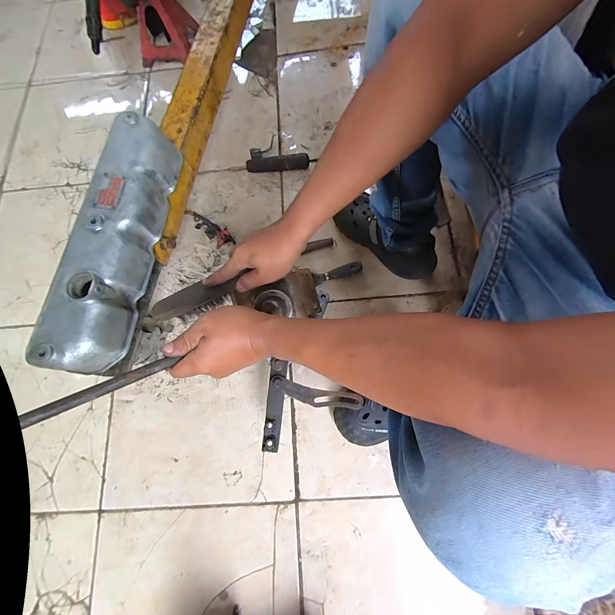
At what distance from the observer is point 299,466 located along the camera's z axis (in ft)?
1.869

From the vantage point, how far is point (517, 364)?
0.158 metres

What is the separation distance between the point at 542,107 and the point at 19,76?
1.416 m

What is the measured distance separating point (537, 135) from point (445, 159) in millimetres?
118

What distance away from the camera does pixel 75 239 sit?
0.456m

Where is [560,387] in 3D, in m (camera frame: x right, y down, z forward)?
(0.125, 0.039, 0.140)

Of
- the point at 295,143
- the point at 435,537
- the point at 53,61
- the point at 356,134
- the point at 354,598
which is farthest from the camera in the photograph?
the point at 53,61

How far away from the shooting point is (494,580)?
0.161 metres

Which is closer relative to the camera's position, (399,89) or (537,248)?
(399,89)

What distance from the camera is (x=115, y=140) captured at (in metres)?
0.489

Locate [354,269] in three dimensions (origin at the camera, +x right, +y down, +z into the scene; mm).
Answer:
(109, -88, 658)

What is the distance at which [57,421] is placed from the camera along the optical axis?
0.599 m

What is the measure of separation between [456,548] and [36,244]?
3.306 feet

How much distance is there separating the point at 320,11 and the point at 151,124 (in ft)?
2.440

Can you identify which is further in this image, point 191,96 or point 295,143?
point 295,143

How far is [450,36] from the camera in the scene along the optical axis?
0.684ft

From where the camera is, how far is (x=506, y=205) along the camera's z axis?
0.311 m

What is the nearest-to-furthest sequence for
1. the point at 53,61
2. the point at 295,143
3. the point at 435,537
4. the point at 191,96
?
the point at 435,537 < the point at 191,96 < the point at 295,143 < the point at 53,61

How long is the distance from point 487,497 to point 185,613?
0.633m

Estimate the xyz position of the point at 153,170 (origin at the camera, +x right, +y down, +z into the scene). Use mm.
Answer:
(-283, -252, 521)

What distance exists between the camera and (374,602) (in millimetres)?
498

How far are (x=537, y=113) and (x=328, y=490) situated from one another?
0.652 meters
